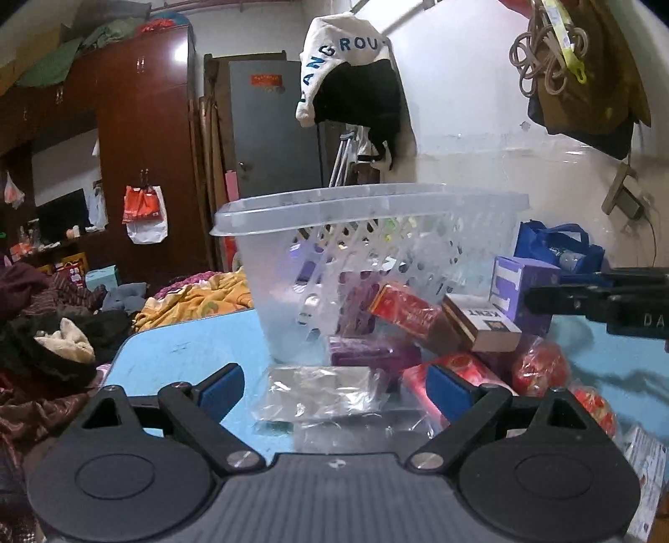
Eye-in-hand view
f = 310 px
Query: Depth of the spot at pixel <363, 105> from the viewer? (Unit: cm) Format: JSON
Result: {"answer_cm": 119}
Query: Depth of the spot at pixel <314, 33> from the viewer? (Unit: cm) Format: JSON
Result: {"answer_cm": 102}
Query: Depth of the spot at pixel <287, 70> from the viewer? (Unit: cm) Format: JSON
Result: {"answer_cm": 220}
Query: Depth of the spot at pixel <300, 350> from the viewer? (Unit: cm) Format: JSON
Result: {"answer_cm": 25}
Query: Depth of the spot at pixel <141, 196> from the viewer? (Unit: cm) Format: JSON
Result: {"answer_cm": 190}
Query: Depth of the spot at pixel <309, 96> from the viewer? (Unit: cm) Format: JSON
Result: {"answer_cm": 110}
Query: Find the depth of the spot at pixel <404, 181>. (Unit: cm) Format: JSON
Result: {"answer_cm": 142}
